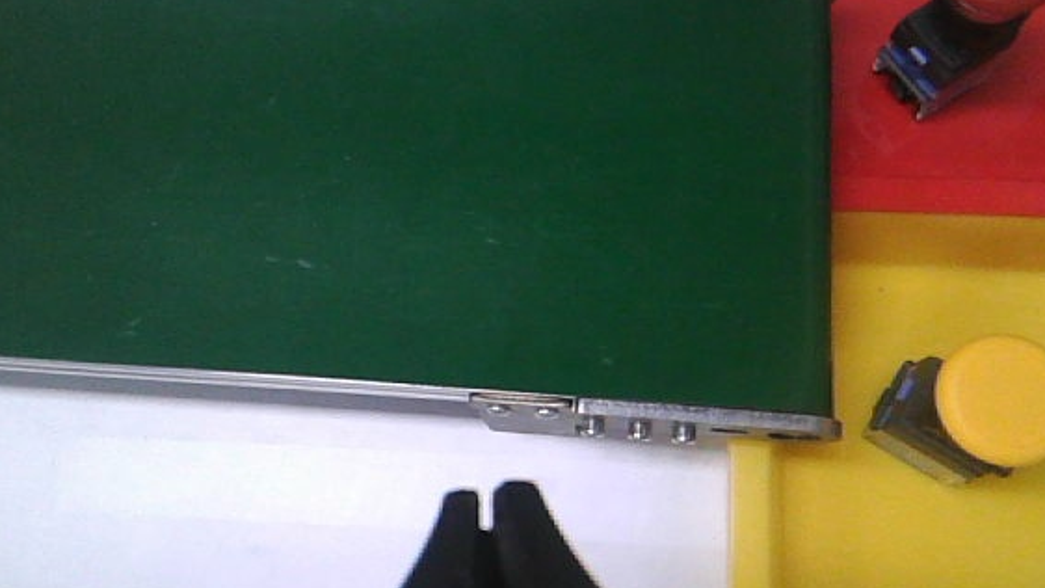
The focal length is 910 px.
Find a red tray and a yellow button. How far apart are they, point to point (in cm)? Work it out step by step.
Red tray: at (995, 153), depth ≈ 35.9 cm
Yellow button: at (1006, 400), depth ≈ 26.2 cm
Offset in the image plane ≈ 10.0 cm
Depth offset = 35.9 - 26.2 = 9.7 cm
Distance = sqrt(offset in the image plane^2 + depth offset^2) = sqrt(10.0^2 + 9.7^2) = 13.9 cm
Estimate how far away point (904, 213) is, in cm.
32.6
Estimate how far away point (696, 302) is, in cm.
28.8
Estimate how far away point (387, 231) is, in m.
0.304
